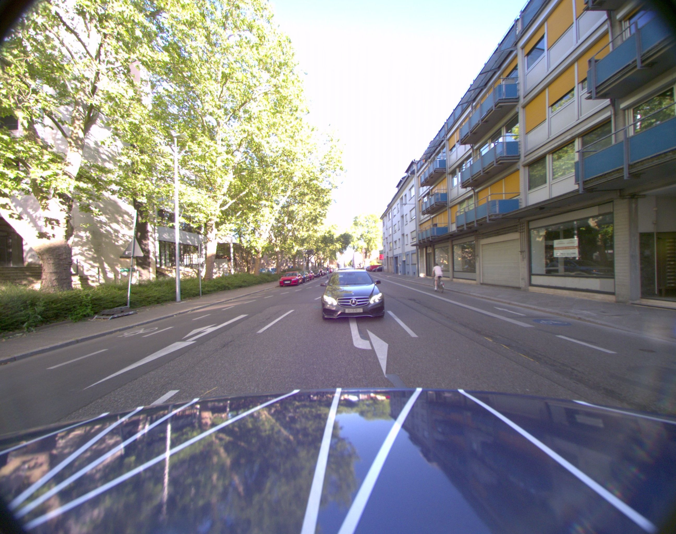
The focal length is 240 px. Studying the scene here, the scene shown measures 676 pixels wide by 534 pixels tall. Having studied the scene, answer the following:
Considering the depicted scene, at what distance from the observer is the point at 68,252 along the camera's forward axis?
27.0 ft

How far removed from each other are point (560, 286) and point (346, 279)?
29.0 ft

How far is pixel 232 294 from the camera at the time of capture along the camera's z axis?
1650 centimetres

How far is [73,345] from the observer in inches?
234

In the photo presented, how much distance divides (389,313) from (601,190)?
23.2 feet

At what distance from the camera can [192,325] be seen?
785cm

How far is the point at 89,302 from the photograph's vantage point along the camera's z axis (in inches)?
323

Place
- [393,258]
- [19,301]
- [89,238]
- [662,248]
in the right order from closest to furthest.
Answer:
[19,301]
[662,248]
[89,238]
[393,258]

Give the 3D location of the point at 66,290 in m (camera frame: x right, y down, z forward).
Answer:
(-9.23, 0.72, 8.03)

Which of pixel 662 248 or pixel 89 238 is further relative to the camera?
pixel 89 238

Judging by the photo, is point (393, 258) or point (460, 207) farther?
point (393, 258)

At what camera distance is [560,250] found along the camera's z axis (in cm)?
962

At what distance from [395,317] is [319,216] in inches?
856

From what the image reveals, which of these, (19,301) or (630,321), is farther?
(19,301)

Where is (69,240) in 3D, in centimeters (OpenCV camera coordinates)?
(-964, -105, 848)

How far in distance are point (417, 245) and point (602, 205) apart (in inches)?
712

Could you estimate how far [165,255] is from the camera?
30101mm

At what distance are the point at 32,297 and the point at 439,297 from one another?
15.0m

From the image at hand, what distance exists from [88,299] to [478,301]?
49.6 feet

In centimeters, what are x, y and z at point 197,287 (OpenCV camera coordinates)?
(-886, 114, 1485)

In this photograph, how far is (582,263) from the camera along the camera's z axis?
603 inches

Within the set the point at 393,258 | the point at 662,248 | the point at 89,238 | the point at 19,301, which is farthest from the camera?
the point at 393,258

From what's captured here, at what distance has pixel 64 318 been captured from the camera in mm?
7526
